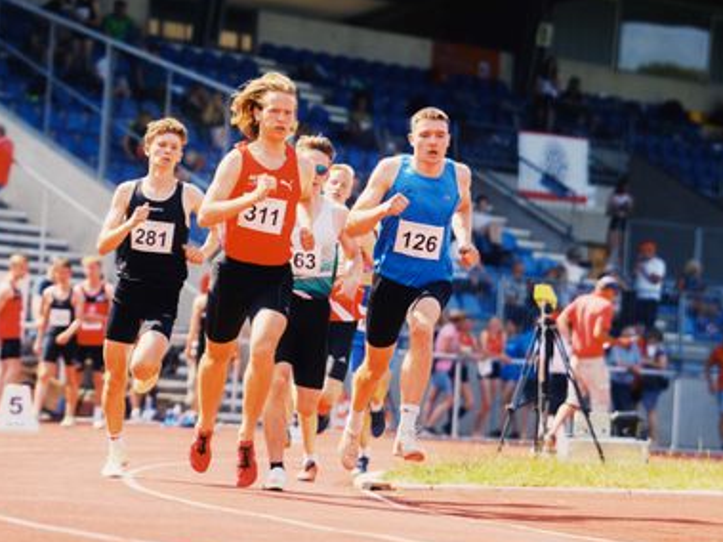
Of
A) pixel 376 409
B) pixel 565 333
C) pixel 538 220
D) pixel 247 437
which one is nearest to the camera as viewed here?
pixel 247 437

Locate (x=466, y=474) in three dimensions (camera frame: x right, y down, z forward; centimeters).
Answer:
(75, 146, 1684)

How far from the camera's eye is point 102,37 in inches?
1239

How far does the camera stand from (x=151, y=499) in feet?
43.3

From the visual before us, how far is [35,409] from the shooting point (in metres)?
24.9

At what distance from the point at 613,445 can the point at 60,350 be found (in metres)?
7.30

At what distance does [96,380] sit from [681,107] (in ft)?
86.6

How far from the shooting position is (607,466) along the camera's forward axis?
19.4 meters

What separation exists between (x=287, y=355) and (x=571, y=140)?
26832 millimetres

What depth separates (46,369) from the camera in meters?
26.9

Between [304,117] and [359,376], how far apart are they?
23.1 meters

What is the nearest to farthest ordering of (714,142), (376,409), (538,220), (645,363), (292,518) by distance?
(292,518) → (376,409) → (645,363) → (538,220) → (714,142)

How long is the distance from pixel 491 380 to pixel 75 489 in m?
17.9

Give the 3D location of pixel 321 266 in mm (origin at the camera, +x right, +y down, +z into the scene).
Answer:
(-262, -31, 15272)

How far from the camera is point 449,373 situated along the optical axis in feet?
104

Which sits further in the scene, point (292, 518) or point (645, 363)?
point (645, 363)

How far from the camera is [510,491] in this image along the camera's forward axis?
53.2 feet

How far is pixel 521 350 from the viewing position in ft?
104

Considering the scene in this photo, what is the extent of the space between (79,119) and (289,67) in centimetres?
1147

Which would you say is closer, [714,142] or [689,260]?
[689,260]

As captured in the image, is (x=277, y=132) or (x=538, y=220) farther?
(x=538, y=220)

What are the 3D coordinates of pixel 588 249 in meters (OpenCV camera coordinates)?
(3.96, -0.38, 40.83)

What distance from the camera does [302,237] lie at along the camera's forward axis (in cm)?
1370
